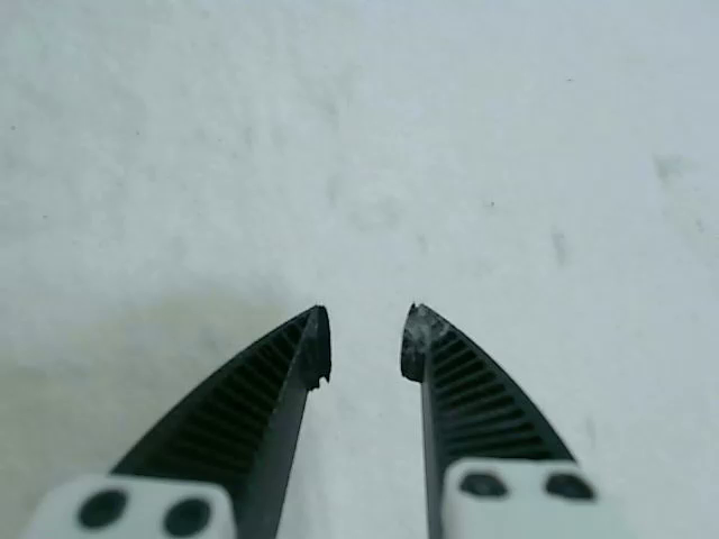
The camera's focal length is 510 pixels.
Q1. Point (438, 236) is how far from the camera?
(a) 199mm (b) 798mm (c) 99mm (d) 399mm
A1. a

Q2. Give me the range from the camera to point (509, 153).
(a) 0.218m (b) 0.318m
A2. a

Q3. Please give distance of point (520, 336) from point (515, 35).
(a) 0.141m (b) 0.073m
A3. a

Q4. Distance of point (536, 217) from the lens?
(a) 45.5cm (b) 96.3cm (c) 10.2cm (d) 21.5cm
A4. d

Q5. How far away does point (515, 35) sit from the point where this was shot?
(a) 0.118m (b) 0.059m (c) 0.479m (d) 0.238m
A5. d

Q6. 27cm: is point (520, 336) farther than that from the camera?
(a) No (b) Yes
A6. a

